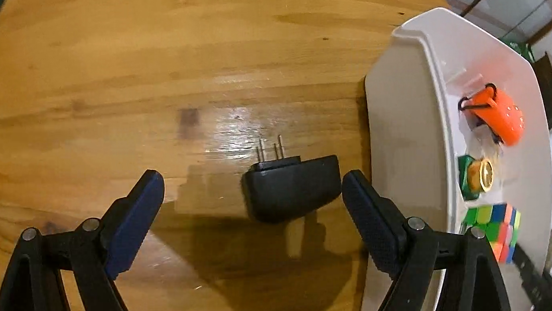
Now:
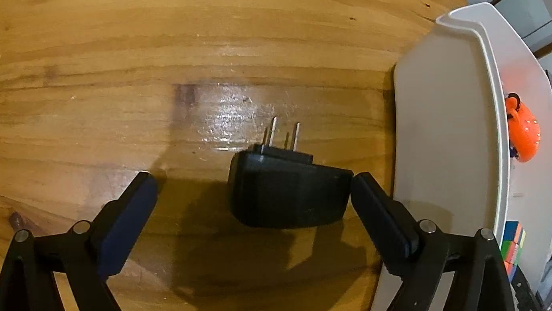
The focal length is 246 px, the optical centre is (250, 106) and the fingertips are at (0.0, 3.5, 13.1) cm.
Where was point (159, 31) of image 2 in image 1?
[163, 67]
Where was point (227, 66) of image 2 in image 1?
[220, 91]
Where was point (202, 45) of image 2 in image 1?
[199, 76]
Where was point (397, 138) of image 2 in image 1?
[371, 137]
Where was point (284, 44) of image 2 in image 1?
[268, 69]
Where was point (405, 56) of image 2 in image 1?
[373, 66]
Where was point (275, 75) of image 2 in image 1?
[261, 95]
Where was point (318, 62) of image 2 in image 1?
[297, 81]
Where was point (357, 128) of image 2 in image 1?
[334, 132]
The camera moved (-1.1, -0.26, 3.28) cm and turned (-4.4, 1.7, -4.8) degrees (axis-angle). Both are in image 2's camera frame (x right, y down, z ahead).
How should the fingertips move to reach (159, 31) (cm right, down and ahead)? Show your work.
Match in image 1: (163, 67)
Lens distortion: small
Corrected for the turn = (163, 67) rotated by (4.4, -1.7, 4.8) degrees = (158, 39)
Disparity in y = 39 - 31 = 8 px, too small to triangulate
Depth by eye: about 13.6 cm
Right of the camera: about -5.5 cm
Down from the camera: about -4.5 cm
From the fingertips = (right, down, depth) - fingertips = (-5.5, -4.5, 13.6) - (0.0, 3.5, 13.1) = (-5.5, -8.0, 0.5) cm
Between the fingers? no
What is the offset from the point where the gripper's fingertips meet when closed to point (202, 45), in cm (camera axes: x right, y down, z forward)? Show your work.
Match in image 1: (199, 76)
Lens distortion: small
Corrected for the turn = (199, 76) rotated by (4.4, -1.7, 4.8) degrees = (194, 52)
Disparity in x = 194 - 202 = -8 px, too small to triangulate
Depth by eye: about 13.8 cm
Right of the camera = (x - centre x) * depth / focal length = (202 - 250) * 13.8 / 246 = -2.7 cm
Down from the camera = (y - centre y) * depth / focal length = (45 - 106) * 13.8 / 246 = -3.4 cm
From the fingertips = (right, down, depth) - fingertips = (-2.7, -3.4, 13.8) - (0.0, 3.5, 13.1) = (-2.7, -6.9, 0.7) cm
Between the fingers? no
